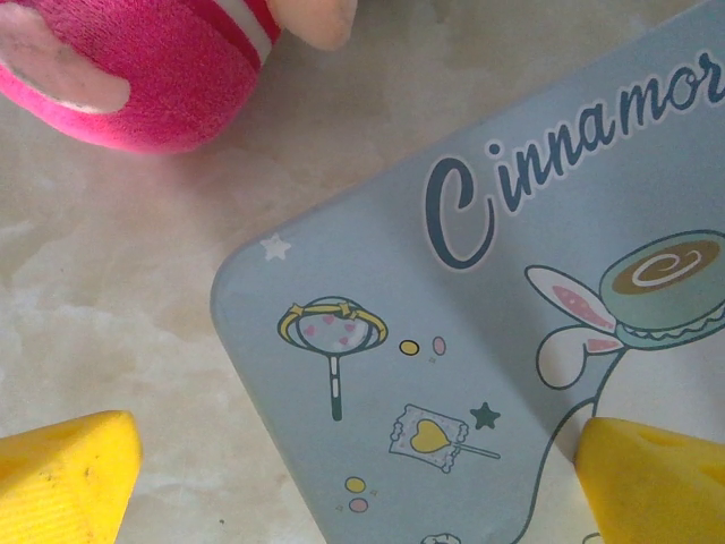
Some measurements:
**Question:** side-to-side offset of the plush toy from fingertips
1: left 2 inches
2: right 2 inches
**Answer:** 1

**Question:** How far do you have to raise or lower the gripper, in its own frame, to point straight at the plush toy?
1: down 3 inches
2: up 3 inches
**Answer:** 2

**Question:** What's the approach distance from the fingertips to the plush toy?
1: 2 inches
2: 4 inches
3: 15 inches
4: 8 inches
**Answer:** 1

